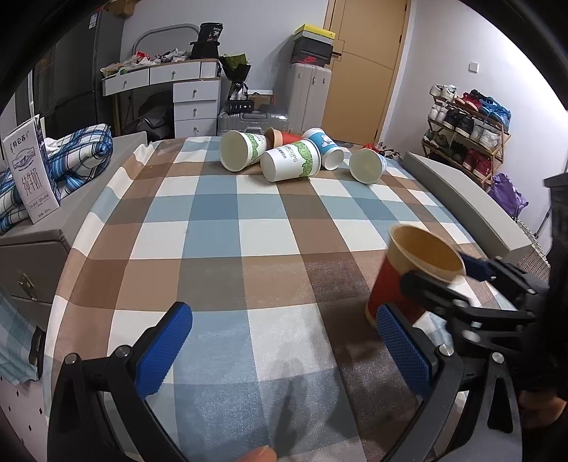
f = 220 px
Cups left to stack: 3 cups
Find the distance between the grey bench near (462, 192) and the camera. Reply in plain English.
That's 15.9 inches.

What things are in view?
Several cups, a table with a checkered cloth, grey benches, a white desk, a door, a shoe rack and a gripper.

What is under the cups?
A checkered tablecloth

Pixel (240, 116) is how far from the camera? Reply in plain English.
Around 47.6 inches.

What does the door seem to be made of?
The door seems to be made of wood.

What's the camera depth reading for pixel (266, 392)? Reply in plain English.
Around 5.1 inches.

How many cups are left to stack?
3 cups

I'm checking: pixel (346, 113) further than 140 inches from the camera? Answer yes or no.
no

